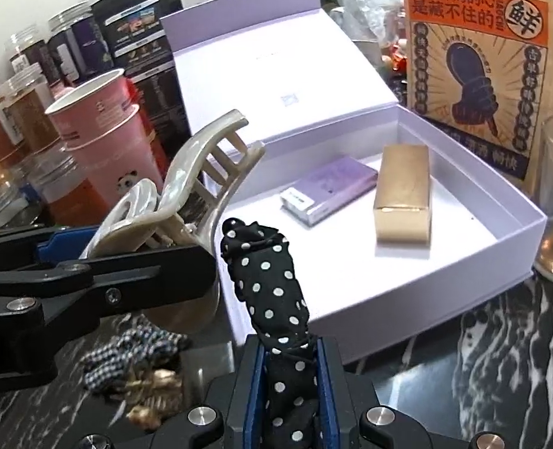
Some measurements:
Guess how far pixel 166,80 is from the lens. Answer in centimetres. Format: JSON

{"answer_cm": 47}

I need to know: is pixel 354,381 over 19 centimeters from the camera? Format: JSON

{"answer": false}

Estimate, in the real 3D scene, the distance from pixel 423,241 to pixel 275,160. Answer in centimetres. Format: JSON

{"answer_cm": 17}

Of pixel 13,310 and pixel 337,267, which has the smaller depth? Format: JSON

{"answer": "pixel 13,310"}

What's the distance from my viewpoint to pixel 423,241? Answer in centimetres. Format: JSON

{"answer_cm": 28}

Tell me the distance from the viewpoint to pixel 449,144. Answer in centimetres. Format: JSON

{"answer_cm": 30}

